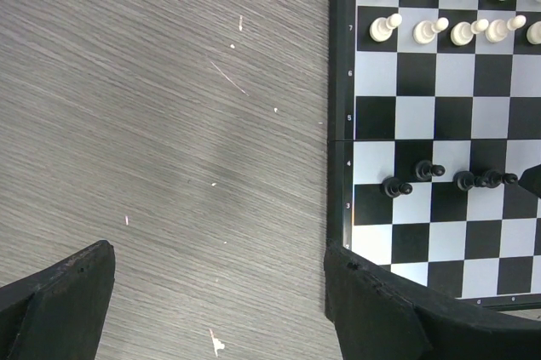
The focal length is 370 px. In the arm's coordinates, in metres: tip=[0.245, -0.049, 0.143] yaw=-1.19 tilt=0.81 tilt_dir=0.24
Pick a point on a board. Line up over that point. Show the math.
Board: pixel (451, 94)
Where the gripper would land: (195, 218)
Offset right in the picture: about 0.192 m
Offset up in the picture: about 0.094 m
Picture right, in the arm's axes = (cos(yaw), sin(yaw)) = (cos(-1.19), sin(-1.19)) = (0.372, -0.928)
Picture up, in the arm's axes = (-sin(yaw), cos(yaw)) = (0.928, 0.372)
Move = offset right * picture right + offset up * picture up = 0.192 * (0.372, -0.928) + 0.094 * (0.928, 0.372) = (0.159, -0.143) m
New position = tip + move = (0.245, -0.049) + (0.159, -0.143) = (0.404, -0.192) m
Length of the move = sqrt(0.159^2 + (-0.143)^2) = 0.214 m
Lined up before moving (within 0.02 m)? 0.214 >= 0.02, so no
